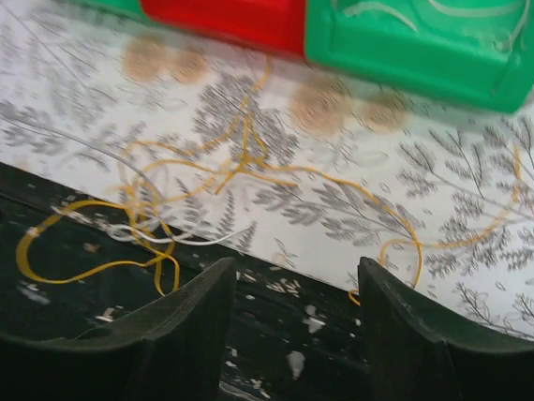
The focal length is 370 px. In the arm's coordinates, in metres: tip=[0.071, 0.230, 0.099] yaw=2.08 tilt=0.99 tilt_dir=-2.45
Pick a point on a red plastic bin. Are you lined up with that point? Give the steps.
Red plastic bin: at (265, 20)
Spot straight below the gripper: (333, 263)
Offset right in the image ≈ -0.029 m
Offset up in the image ≈ 0.134 m
Image right, in the arm's axes = (cos(yaw), sin(yaw)) = (cos(2.08), sin(2.08)) = (-0.487, 0.873)
Image up, in the arm's axes = (-sin(yaw), cos(yaw)) = (-0.873, -0.487)
Move = offset right × image right + offset up × image up = -0.029 × (-0.487, 0.873) + 0.134 × (-0.873, -0.487) = (-0.103, -0.091) m
Goal = tip + move = (0.071, 0.230) + (-0.103, -0.091) = (-0.032, 0.139) m
Length of the move = √((-0.103)² + (-0.091)²) = 0.137 m
Lined up (within 0.02 m)? 0.137 ≥ 0.02, so no
